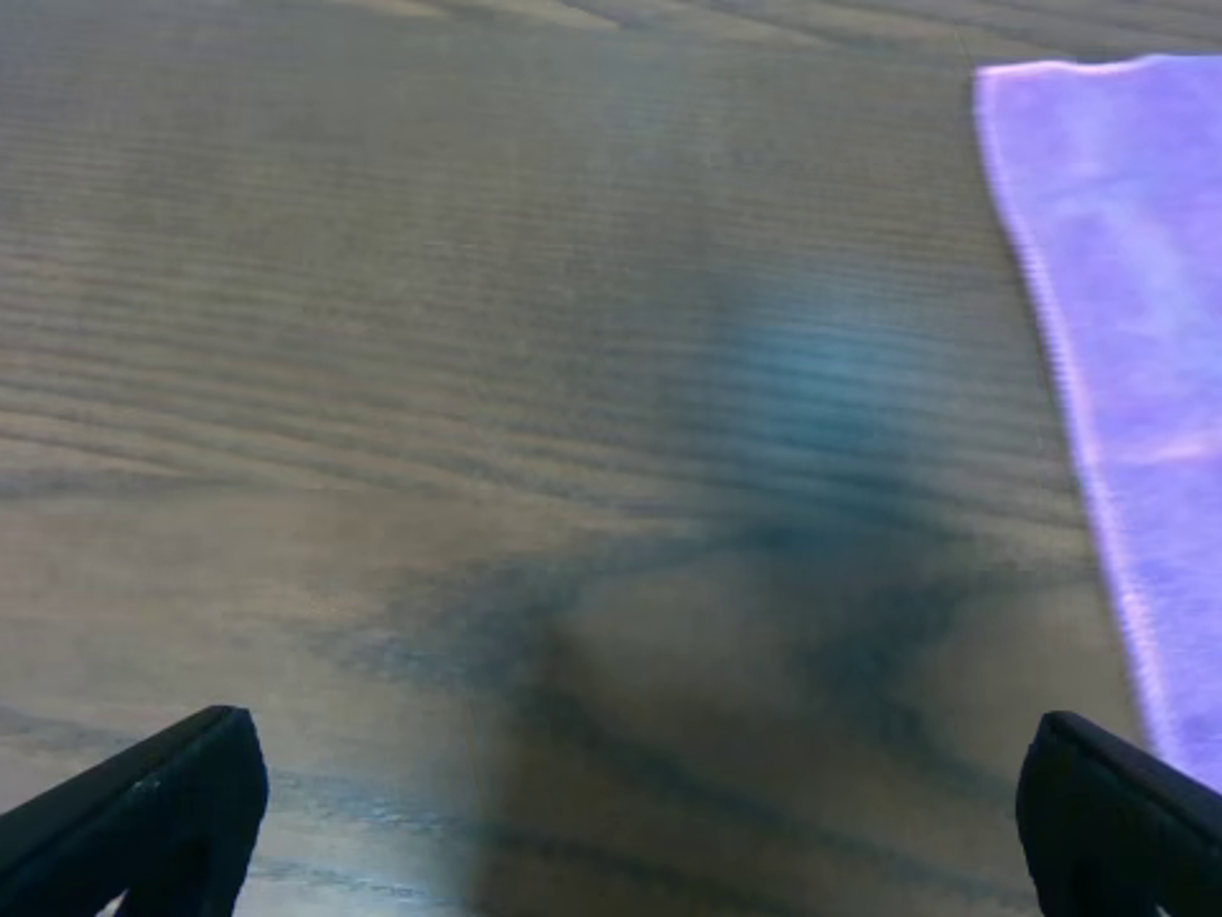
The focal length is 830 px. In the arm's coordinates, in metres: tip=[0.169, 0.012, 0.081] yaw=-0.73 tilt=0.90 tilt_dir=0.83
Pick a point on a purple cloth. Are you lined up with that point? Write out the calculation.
Purple cloth: at (1220, 182)
Where the gripper would land, going straight down: (621, 798)
Offset right in the image ≈ 0.189 m
Offset up in the image ≈ 0.186 m
Image right, in the arm's axes = (cos(yaw), sin(yaw)) = (cos(-0.73), sin(-0.73)) = (0.745, -0.667)
Image up, in the arm's axes = (-sin(yaw), cos(yaw)) = (0.667, 0.745)
Move = offset right × image right + offset up × image up = 0.189 × (0.745, -0.667) + 0.186 × (0.667, 0.745) = (0.265, 0.013) m
Goal = tip + move = (0.169, 0.012) + (0.265, 0.013) = (0.434, 0.025) m
Distance to move = √(0.265² + 0.013²) = 0.265 m
Lined up (within 0.02 m)? 0.265 ≥ 0.02, so no
